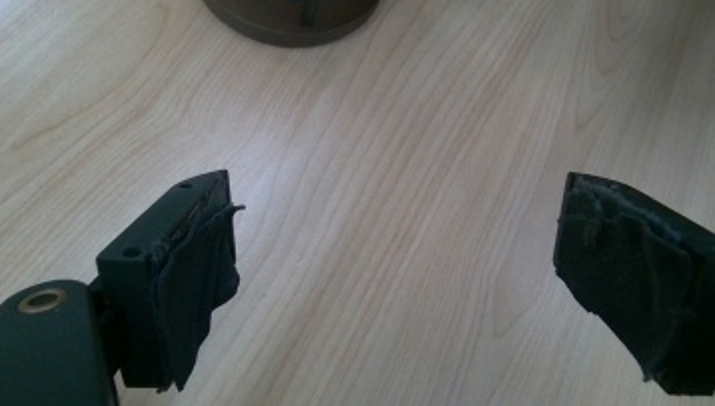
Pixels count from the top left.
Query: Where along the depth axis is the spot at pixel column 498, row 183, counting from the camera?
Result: ~8.8 in.
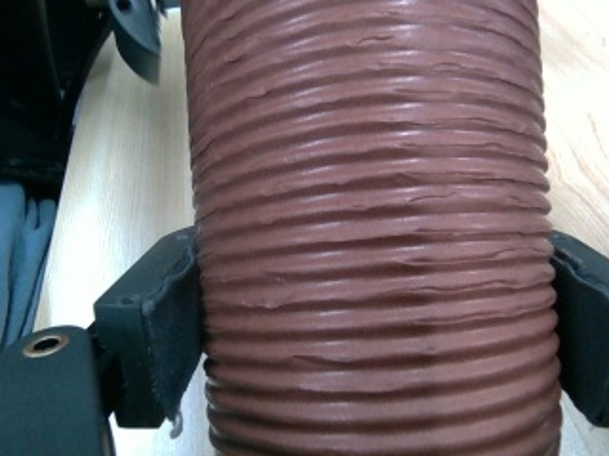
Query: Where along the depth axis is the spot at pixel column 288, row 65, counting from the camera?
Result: ~2.4 in.
